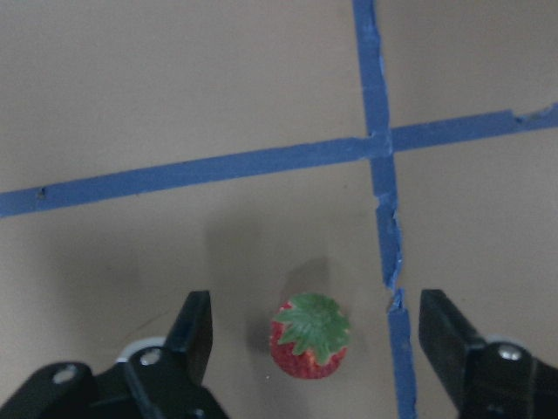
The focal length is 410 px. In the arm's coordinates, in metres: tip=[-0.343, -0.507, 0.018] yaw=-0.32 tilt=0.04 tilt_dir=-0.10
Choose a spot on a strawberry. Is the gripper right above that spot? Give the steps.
Strawberry: at (309, 340)
Where the gripper would land: (315, 307)
Offset right in the picture ≈ -0.003 m
Offset up in the picture ≈ -0.009 m
Picture right, in the arm's axes = (cos(yaw), sin(yaw)) = (cos(-0.32), sin(-0.32)) = (0.949, -0.315)
Picture up, in the arm's axes = (-sin(yaw), cos(yaw)) = (0.315, 0.949)
Move = offset right × picture right + offset up × picture up = -0.003 × (0.949, -0.315) + (-0.009) × (0.315, 0.949) = (-0.006, -0.008) m
New position = tip + move = (-0.343, -0.507) + (-0.006, -0.008) = (-0.349, -0.515) m
Length of the move = √((-0.006)² + (-0.008)²) = 0.010 m
Lined up (within 0.02 m)? 0.010 < 0.02, so yes
